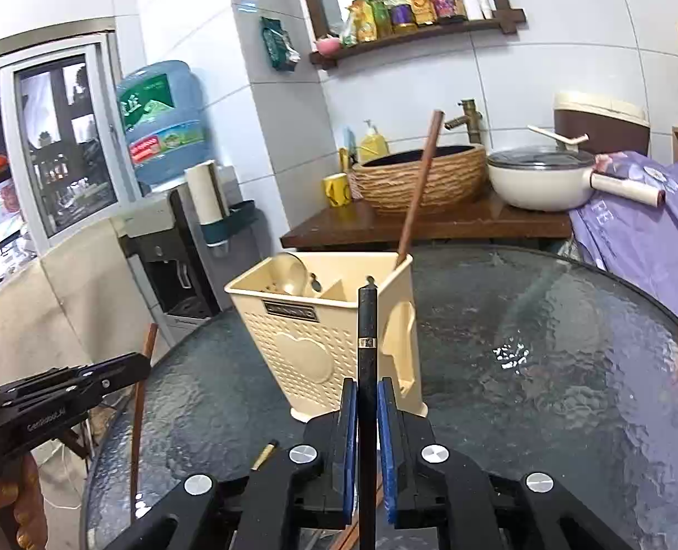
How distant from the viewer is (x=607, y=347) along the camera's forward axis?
11.15 inches

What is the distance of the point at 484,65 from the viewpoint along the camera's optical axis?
2.952ft

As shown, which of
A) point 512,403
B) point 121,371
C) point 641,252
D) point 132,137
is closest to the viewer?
point 121,371

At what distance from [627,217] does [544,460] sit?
59.8 cm

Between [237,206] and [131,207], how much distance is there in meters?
0.37

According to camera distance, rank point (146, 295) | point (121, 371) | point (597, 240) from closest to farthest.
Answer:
point (121, 371)
point (597, 240)
point (146, 295)

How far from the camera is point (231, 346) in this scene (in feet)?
1.65

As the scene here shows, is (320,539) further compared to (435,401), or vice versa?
(435,401)

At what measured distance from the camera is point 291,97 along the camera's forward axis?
1050 millimetres

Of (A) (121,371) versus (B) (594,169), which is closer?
(A) (121,371)

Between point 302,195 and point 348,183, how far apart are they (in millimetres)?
180

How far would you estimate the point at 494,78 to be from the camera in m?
0.91

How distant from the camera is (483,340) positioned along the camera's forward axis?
1.196 feet

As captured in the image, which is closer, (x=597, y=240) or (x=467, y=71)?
(x=597, y=240)

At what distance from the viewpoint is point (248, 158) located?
101.1 cm

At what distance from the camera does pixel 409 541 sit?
0.18 meters

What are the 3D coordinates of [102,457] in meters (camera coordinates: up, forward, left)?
(-0.229, 0.320, 0.318)

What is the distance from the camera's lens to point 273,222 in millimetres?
1083

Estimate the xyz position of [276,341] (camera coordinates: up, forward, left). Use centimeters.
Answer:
(-5.3, 27.0, 5.1)

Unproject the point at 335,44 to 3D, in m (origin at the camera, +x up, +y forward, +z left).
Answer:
(0.816, 1.004, 0.028)

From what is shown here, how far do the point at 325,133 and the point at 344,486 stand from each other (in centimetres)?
131.0

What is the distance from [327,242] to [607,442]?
82.9cm

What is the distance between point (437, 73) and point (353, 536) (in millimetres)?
1233
